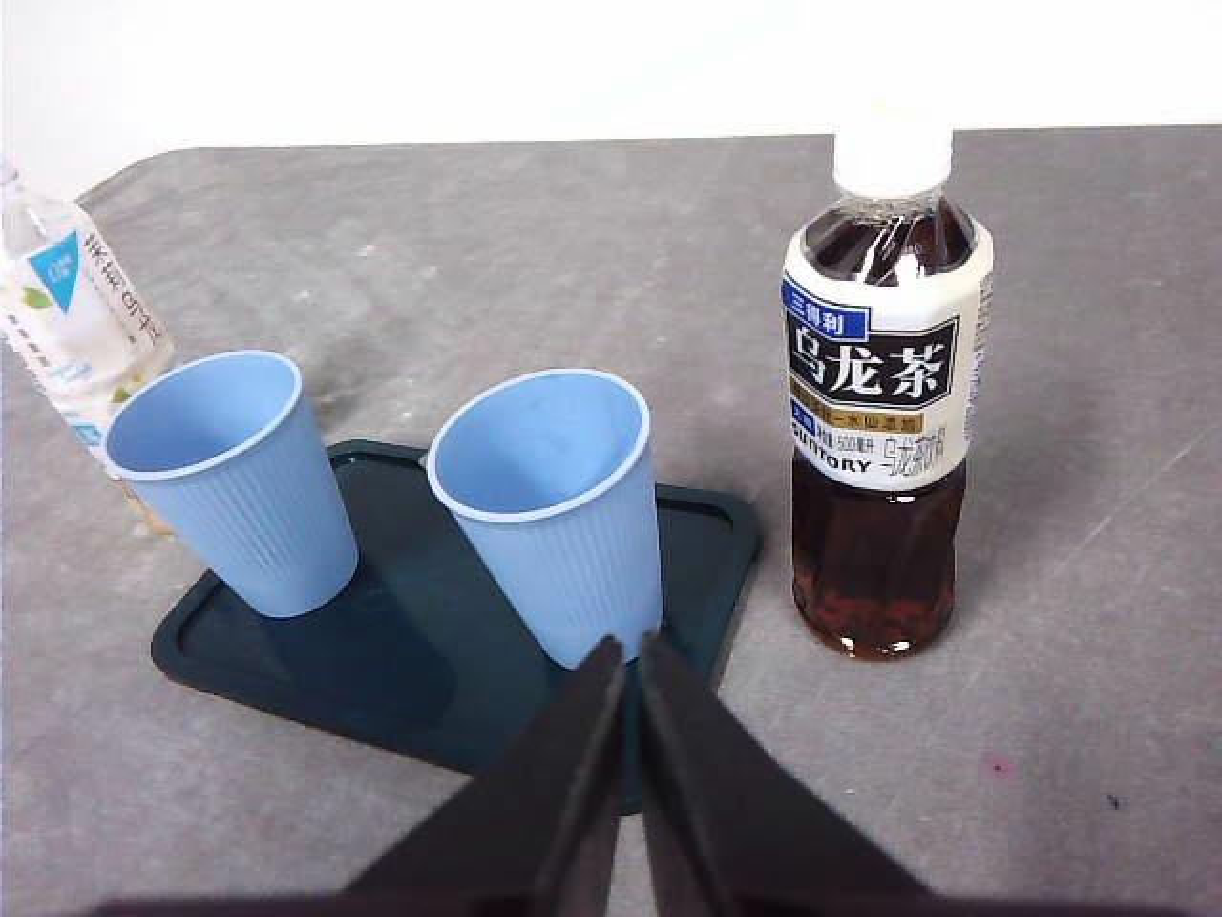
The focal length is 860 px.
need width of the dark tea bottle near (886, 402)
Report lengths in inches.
2.1 in
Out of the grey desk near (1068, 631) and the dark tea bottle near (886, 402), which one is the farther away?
The grey desk
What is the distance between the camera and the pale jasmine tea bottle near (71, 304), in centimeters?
40.1 cm
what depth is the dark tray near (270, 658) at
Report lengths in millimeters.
394 mm
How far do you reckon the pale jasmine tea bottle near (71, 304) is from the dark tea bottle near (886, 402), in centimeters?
37.0 cm
